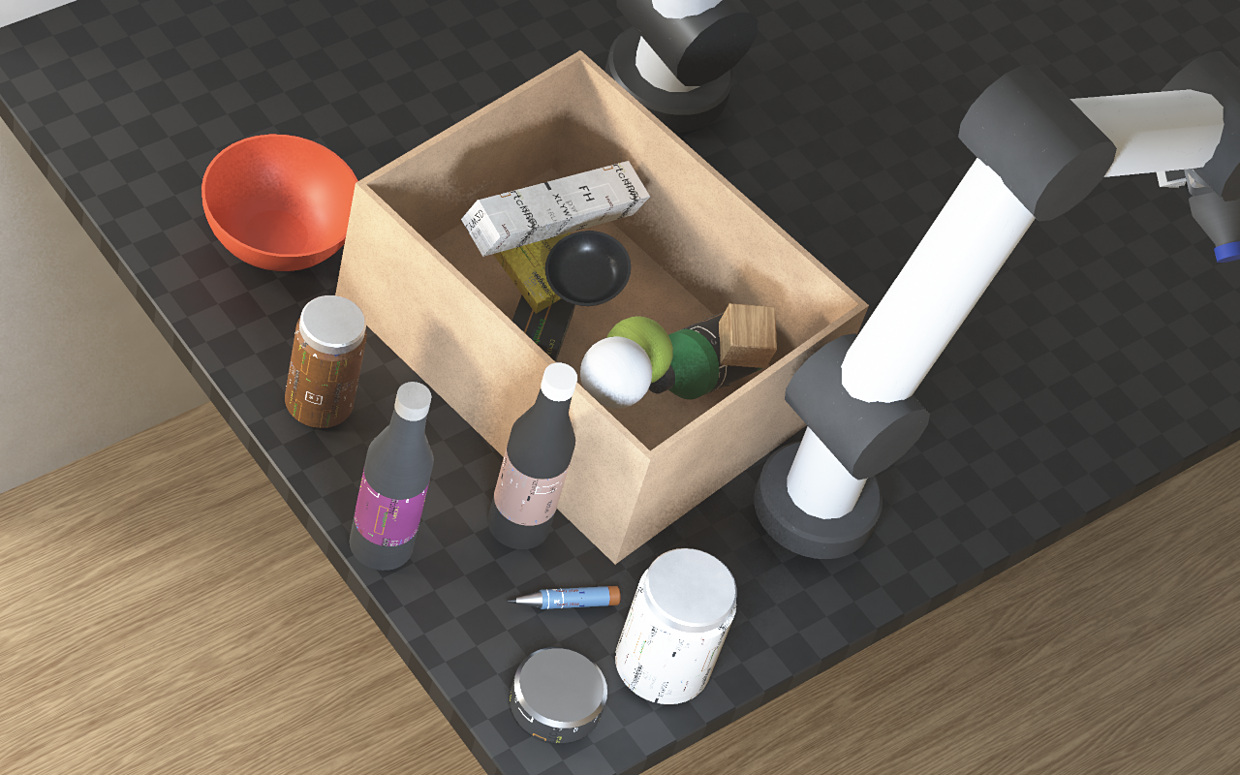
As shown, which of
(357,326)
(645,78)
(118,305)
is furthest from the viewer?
(118,305)

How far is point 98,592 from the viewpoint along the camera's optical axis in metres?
3.685

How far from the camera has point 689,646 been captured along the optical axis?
8.650 ft

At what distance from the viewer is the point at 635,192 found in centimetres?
294.1

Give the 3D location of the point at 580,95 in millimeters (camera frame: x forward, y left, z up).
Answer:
(2987, 39, 293)

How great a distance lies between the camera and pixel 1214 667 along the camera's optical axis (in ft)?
12.919

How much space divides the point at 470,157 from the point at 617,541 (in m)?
0.424

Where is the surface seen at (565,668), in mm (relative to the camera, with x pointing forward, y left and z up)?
(2682, 49, -254)

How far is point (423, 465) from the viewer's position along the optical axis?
264.4 cm

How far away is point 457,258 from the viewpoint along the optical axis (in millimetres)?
2989

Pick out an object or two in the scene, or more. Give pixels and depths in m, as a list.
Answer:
- bottle (394, 484): 2.643 m

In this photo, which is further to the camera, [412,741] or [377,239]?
[412,741]

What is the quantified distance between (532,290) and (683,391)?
17.7 centimetres

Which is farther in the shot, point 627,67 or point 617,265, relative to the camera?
point 627,67

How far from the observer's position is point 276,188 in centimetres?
298.5

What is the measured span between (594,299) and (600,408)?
0.682 ft

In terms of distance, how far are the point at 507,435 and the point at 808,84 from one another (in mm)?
633

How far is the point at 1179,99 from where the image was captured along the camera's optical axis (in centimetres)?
261.9
